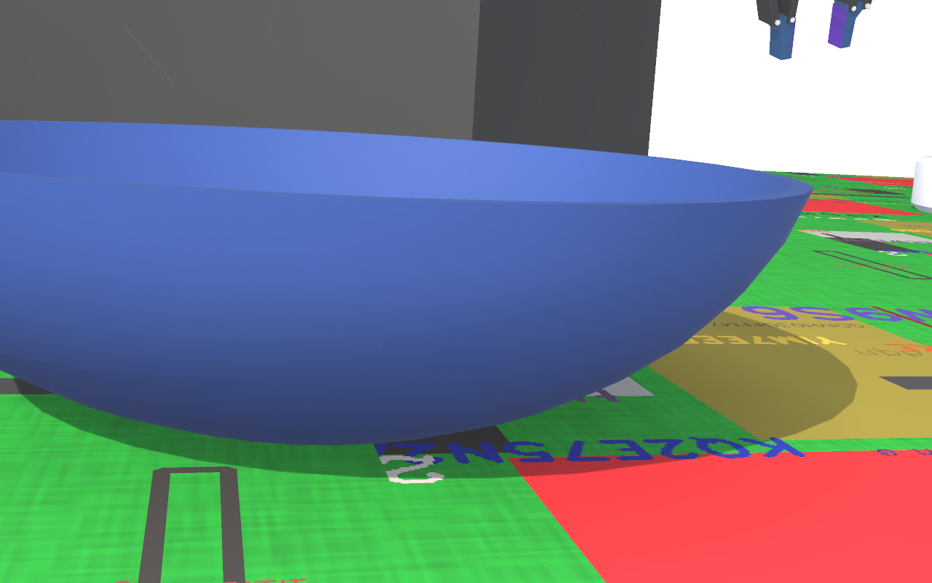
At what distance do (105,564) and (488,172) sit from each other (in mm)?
178

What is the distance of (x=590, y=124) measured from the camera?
52.8cm

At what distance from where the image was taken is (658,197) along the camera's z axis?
25.8 centimetres

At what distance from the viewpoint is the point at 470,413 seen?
16.4 cm

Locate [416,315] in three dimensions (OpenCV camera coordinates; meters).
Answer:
(-0.006, 0.003, 0.137)

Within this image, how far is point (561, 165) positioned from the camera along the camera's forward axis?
11.13 inches

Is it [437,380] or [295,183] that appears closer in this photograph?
[437,380]

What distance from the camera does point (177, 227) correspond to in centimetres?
12.7

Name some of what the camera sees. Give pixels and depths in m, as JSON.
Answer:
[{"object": "bowl", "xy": [357, 273], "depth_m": 0.131}]

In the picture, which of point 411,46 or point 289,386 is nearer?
point 289,386

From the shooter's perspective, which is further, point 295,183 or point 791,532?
point 295,183

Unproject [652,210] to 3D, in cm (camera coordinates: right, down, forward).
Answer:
(2.4, -1.0, 14.1)

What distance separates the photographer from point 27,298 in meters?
0.139

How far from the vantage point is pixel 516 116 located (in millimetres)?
423

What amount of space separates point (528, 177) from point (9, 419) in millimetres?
146

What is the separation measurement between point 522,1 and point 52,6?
18.6cm

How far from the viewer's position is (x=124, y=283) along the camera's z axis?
0.436 ft

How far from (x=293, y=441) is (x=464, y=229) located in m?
0.060
